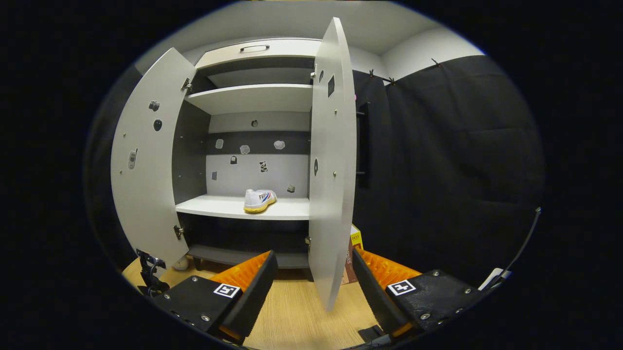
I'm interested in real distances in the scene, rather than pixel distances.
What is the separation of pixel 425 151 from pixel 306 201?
0.810 meters

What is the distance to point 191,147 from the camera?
0.490 m

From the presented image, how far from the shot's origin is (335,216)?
0.687ft

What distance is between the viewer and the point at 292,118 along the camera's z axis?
71.3 cm

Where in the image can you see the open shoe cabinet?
(253, 53)

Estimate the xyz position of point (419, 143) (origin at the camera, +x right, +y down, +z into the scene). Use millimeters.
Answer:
(701, -260, 818)

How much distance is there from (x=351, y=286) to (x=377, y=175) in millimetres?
790

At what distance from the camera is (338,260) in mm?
195

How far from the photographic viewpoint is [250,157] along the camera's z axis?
68.6cm

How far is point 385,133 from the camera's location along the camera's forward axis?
0.995 m

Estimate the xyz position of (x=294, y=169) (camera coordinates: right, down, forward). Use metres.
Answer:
(-0.085, -0.050, 0.735)

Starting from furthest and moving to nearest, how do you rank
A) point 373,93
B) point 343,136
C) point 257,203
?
point 373,93, point 257,203, point 343,136

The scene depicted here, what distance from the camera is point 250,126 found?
0.671m

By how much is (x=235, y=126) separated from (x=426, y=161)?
3.618 feet

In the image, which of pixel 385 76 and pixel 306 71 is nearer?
pixel 306 71

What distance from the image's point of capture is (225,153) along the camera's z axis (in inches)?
25.77

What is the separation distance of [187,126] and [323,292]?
0.753 meters

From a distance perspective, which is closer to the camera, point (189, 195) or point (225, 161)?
point (189, 195)
